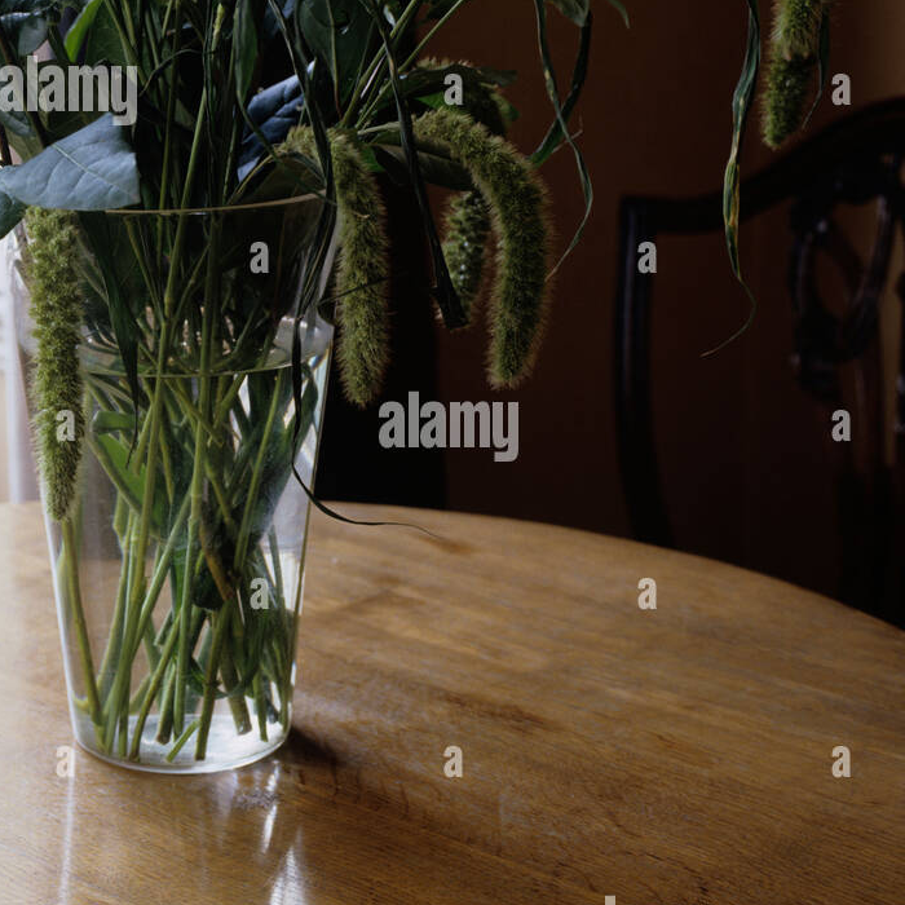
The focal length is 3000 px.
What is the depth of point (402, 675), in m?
1.548
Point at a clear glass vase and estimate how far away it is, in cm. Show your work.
Position in the image: (182, 469)
Endpoints: (172, 772), (188, 211)
Apparent span = √((188 - 172)² + (772 - 211)²) = 561 px
Actual span ≈ 25.6 cm
Distance = focal length × actual span / apparent span = 3000 × 25.6 / 561 = 136.9 cm
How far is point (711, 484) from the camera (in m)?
2.720
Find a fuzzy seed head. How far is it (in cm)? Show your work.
Position in the image: (57, 354)
Endpoints: (53, 211), (61, 516)
Apparent span = √((61 - 53)² + (516 - 211)²) = 305 px
Actual span ≈ 12.8 cm
Distance = focal length × actual span / apparent span = 3000 × 12.8 / 305 = 125.9 cm
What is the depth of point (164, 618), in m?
1.380
